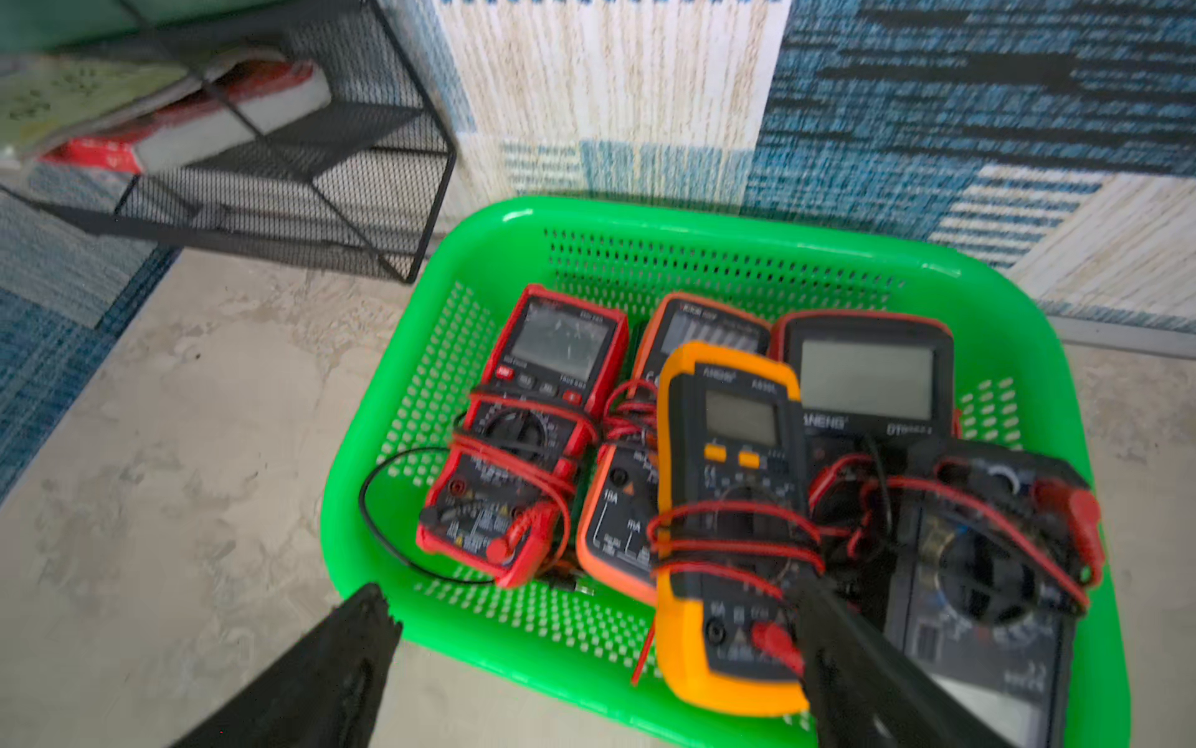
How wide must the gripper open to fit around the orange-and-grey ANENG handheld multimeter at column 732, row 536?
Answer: 7.3 cm.
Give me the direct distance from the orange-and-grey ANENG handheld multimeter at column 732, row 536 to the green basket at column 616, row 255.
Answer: 20.9 cm.
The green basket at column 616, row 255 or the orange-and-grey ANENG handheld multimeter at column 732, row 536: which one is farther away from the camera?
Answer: The green basket.
